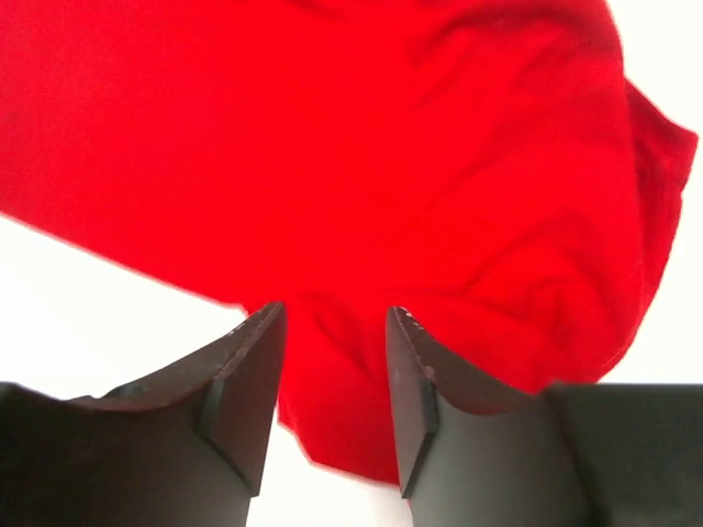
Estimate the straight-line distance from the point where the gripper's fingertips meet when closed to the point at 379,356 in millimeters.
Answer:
106

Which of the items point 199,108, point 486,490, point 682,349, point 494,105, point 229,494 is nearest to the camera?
point 486,490

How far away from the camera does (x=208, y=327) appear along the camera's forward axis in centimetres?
28.3

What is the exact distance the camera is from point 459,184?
0.24 metres

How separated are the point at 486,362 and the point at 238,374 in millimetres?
176

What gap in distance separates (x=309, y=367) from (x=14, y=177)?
0.29 meters

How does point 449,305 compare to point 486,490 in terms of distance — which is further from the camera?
point 449,305

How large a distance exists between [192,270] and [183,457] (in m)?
0.24

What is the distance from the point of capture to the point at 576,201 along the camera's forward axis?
0.22 metres

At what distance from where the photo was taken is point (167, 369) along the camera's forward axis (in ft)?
0.29

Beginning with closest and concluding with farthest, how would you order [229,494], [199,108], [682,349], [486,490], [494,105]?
[486,490]
[229,494]
[682,349]
[494,105]
[199,108]

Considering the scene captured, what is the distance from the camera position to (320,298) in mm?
259

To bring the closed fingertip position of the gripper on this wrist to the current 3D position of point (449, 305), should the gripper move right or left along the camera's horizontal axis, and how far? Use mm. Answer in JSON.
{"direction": "right", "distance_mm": 61}

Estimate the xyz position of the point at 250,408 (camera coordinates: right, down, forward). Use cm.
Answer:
(-2.3, 3.1, 9.6)

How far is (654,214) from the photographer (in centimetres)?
21.4

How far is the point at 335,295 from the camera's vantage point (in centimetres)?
25.5

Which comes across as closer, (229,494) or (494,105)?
(229,494)

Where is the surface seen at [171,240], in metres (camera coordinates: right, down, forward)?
(-0.124, -0.020, 0.295)

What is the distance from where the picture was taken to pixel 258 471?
4.19 inches

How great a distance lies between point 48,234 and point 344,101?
248mm

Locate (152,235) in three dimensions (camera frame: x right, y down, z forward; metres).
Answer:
(-0.140, -0.024, 0.300)

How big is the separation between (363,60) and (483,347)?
18.5 cm

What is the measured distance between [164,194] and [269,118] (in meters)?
0.09

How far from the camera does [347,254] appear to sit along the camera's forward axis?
257 mm

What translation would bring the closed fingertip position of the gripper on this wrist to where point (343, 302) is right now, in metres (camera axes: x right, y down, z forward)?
(0.001, 0.002, 0.105)

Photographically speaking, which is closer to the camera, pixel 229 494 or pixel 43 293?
pixel 229 494

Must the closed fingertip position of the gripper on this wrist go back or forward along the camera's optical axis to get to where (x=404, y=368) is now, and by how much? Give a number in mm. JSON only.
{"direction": "back", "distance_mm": 59}
